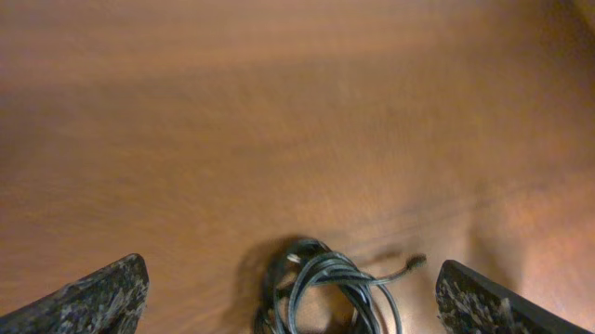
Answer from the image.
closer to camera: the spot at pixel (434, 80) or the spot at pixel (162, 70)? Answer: the spot at pixel (162, 70)
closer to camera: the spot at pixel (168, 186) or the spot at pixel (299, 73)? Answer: the spot at pixel (168, 186)
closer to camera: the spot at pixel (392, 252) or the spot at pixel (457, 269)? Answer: the spot at pixel (457, 269)
